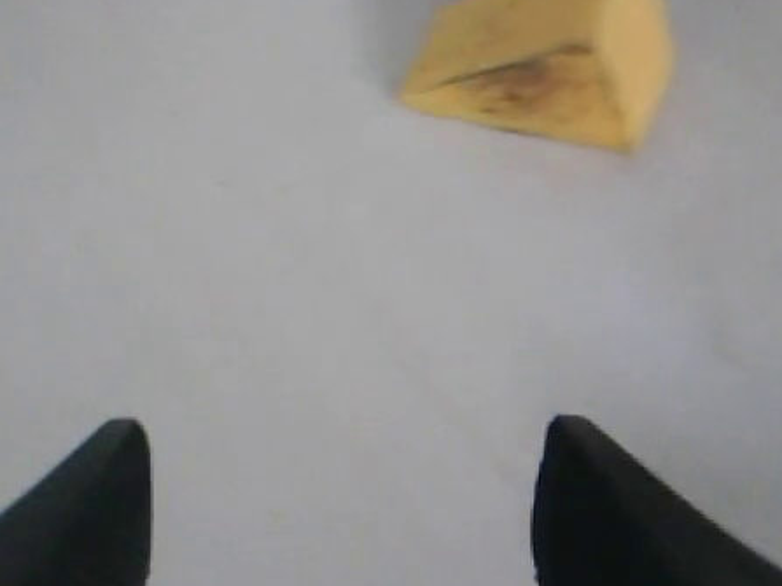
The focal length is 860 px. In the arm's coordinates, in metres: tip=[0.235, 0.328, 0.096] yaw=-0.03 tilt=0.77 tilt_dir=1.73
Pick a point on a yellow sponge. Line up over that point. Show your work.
Yellow sponge: pixel (557, 53)
Spot straight below the gripper: (405, 533)
Offset right in the image ≈ 0.041 m
Offset up in the image ≈ 0.104 m
Image right, in the arm's axes = (cos(yaw), sin(yaw)) = (cos(-0.03), sin(-0.03)) = (1.000, -0.030)
Image up, in the arm's axes = (-sin(yaw), cos(yaw)) = (0.030, 1.000)
Move = offset right × image right + offset up × image up = 0.041 × (1.000, -0.030) + 0.104 × (0.030, 1.000) = (0.044, 0.103) m
Goal = tip + move = (0.235, 0.328) + (0.044, 0.103) = (0.279, 0.431) m
Distance to move = √(0.044² + 0.103²) = 0.112 m
Lined up before moving (within 0.02 m)? 0.112 ≥ 0.02, so no
